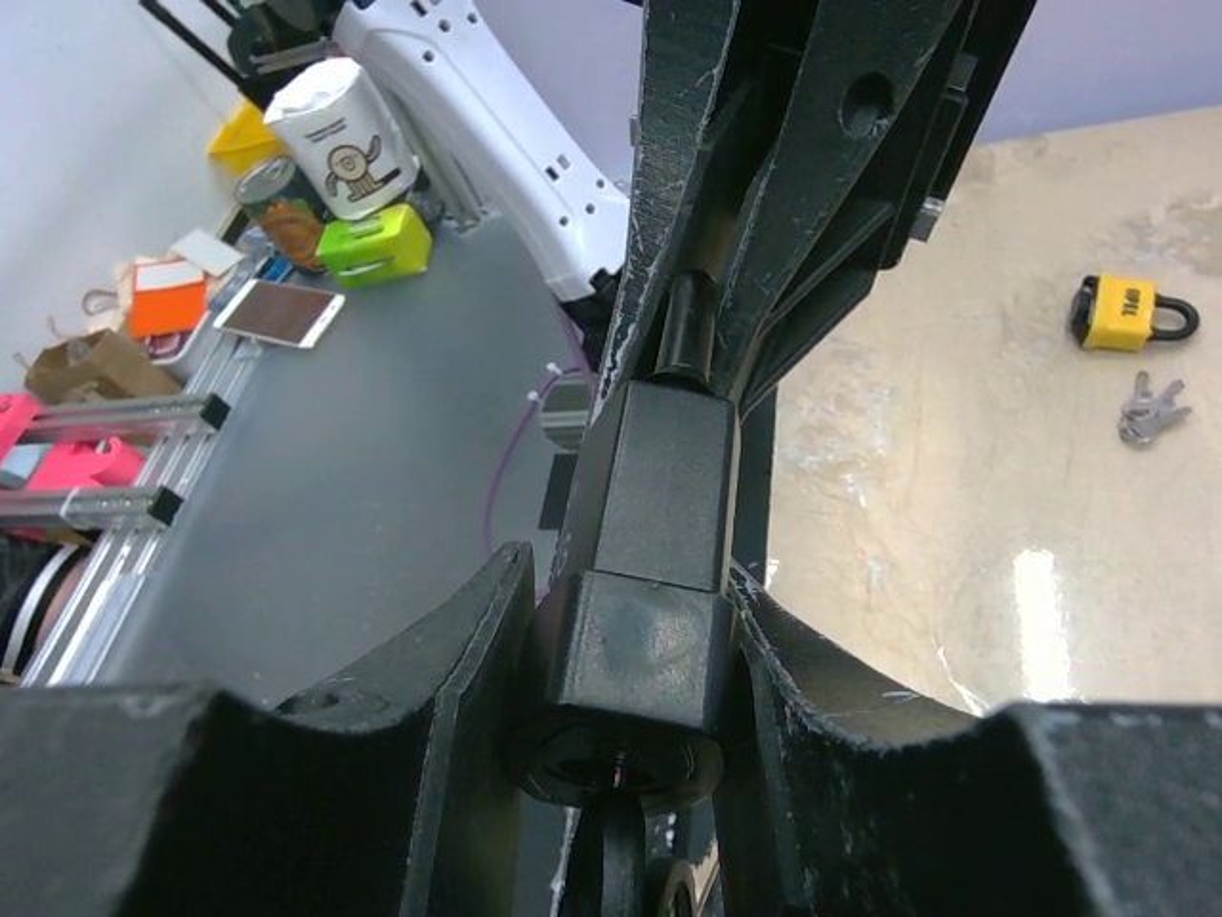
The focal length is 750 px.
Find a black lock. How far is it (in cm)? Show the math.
Pixel: (1117, 314)
Endpoints: (1132, 349), (1136, 279)
Apparent span = sqrt((1136 - 1132)^2 + (349 - 279)^2) = 70 px
True span ≈ 4.6 cm
Depth = focal length * true span / apparent span = 750 * 4.6 / 70 = 49.3 cm
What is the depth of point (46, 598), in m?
0.73
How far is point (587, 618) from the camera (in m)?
0.08
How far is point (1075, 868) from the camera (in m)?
0.03
